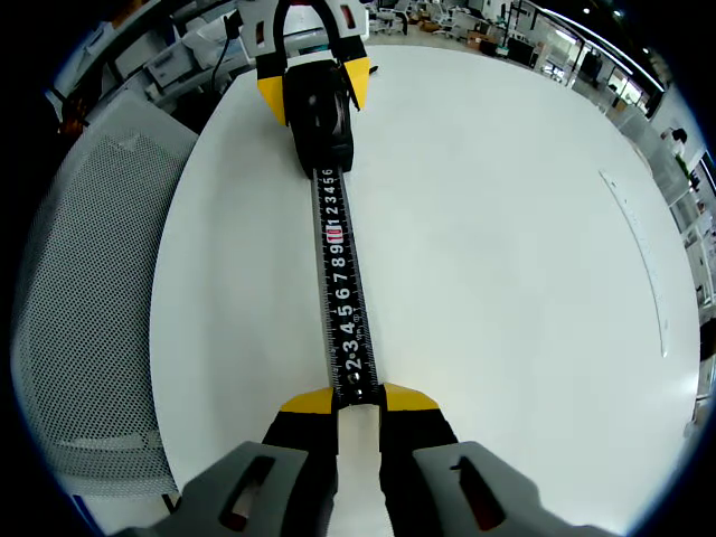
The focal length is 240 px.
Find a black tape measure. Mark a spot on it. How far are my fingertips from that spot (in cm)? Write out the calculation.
Where the fingertips would meet: pixel (367, 385), depth ~ 12.5 cm
Black tape measure: pixel (349, 346), depth ~ 12.2 cm
Ahead = object depth - fingertip depth = 12.2 - 12.5 = -0.3 cm
Right of the fingertips ~ -1.0 cm
Down from the fingertips ~ -2.5 cm
Distance = sqrt(ahead**2 + right**2 + down**2) = sqrt((-0.3)**2 + (-1.0)**2 + (-2.5)**2) = 2.7 cm
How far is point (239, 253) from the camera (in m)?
0.161
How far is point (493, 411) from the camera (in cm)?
11.5
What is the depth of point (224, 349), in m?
0.137
